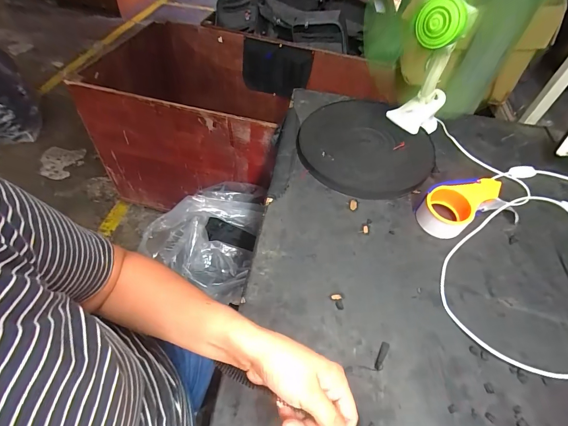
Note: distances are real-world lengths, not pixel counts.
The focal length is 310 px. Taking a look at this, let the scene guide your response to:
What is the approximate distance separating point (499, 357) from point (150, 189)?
4.334 feet

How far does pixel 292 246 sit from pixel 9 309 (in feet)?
1.23

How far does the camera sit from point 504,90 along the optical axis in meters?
1.14

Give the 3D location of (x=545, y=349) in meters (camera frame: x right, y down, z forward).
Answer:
(0.368, 0.193, 0.439)

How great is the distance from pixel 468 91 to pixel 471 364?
0.98 metres

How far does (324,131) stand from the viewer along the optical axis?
671 millimetres

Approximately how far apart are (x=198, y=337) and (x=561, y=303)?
21.57 inches

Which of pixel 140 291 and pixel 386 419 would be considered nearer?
pixel 140 291

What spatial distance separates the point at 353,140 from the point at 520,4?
2.228 feet

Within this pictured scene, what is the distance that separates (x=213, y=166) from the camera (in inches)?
46.61

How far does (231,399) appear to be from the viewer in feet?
1.22

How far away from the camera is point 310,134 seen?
67.1 cm

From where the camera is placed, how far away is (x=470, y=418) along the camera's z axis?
0.38 metres

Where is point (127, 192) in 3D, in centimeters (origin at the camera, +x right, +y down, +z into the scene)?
(-71.9, -9.2, 142.9)

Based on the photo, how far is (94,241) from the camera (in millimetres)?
303

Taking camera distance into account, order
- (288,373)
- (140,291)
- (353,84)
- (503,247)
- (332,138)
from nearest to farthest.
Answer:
(288,373) → (140,291) → (503,247) → (332,138) → (353,84)

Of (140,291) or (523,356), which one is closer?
(140,291)

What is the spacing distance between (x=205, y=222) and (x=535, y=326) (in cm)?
79.7

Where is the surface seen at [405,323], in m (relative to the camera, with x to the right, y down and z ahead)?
(0.175, 0.159, 0.448)

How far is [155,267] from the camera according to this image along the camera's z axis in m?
0.35

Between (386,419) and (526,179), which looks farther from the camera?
(526,179)

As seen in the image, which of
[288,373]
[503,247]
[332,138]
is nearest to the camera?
[288,373]

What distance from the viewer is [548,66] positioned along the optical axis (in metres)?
1.19
